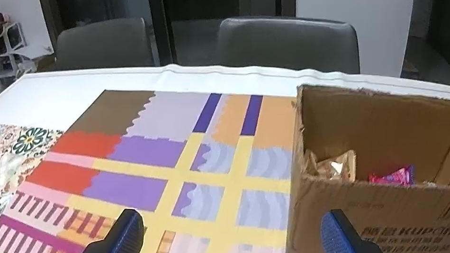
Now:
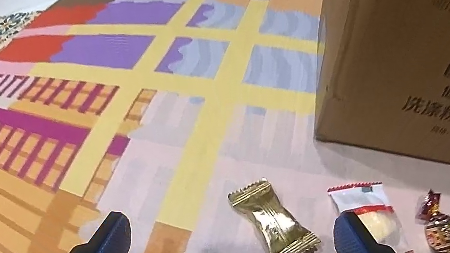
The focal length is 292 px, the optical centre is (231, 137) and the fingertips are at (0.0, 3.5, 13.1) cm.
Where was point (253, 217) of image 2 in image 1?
out of view
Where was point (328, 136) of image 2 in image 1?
out of view
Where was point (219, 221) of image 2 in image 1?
out of view
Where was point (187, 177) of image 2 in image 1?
out of view
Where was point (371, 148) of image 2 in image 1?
out of view
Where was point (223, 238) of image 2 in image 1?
out of view
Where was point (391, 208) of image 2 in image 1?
out of view
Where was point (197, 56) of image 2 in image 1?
[201, 201]
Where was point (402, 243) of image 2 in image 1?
out of view
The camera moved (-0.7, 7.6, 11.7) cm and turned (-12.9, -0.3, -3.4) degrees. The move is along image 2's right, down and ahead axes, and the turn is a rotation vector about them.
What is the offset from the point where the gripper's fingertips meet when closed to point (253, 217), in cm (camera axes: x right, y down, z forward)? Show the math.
In image 1: out of view, so can't triangulate
Estimated depth ≈ 17.3 cm
Right of the camera ≈ 1.3 cm
Down from the camera ≈ 4.9 cm
From the fingertips = (right, down, depth) - fingertips = (1.3, 4.9, 17.3) - (0.0, 3.5, 13.1) = (1.3, 1.4, 4.2) cm
Between the fingers? no
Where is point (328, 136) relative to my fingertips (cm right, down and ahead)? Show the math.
In image 1: out of view, so can't triangulate
Estimated depth ≈ 20.4 cm
Right of the camera ≈ 7.0 cm
Down from the camera ≈ 0.0 cm
From the fingertips = (right, down, depth) - fingertips = (7.0, 0.0, 20.4) - (0.0, 3.5, 13.1) = (7.0, -3.5, 7.3) cm
Between the fingers? no
